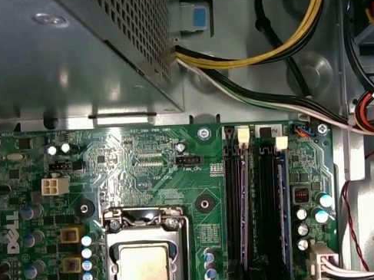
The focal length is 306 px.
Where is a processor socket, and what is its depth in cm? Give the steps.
Location: (144, 268)
Edge pixels: (118, 270), (169, 270)
Span in the image = 169 - 118 = 51 px
Actual span: about 3.1 cm
Depth = focal length * actual span / span in the image = 306 * 3.1 / 51 = 18.6 cm
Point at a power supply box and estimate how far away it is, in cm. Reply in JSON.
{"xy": [68, 34], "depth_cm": 6.8}
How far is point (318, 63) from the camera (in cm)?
19.9
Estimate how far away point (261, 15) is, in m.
0.199
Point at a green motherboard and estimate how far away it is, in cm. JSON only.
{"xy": [137, 157], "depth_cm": 19.0}
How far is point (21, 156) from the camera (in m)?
0.190
